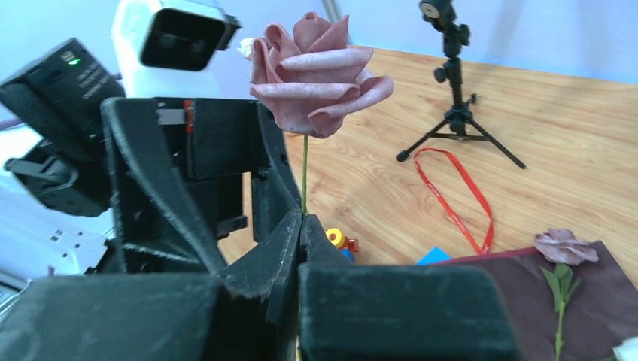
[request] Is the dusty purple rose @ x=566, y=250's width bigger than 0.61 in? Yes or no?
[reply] yes
